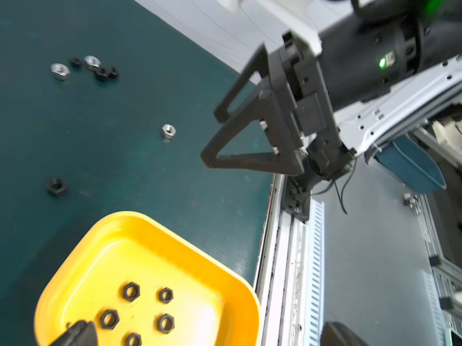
(1) If only the right half of the picture were blacked out, would the black nut at pixel (130, 291) be mostly blacked out too?
Solution: No.
(2) Splitting the photo into two halves along a vertical line through the gripper, is the black nut at pixel (130, 291) found in the left or right part?
Solution: Left.
(3) After mirroring the image top-to-bottom, which would appear higher, the silver nut at pixel (168, 130) or the black nut at pixel (130, 291)?
Solution: The black nut.
(4) Would a depth camera at this viewpoint give the silver nut at pixel (168, 130) a greater depth reading than the black nut at pixel (130, 291)?
Solution: Yes.
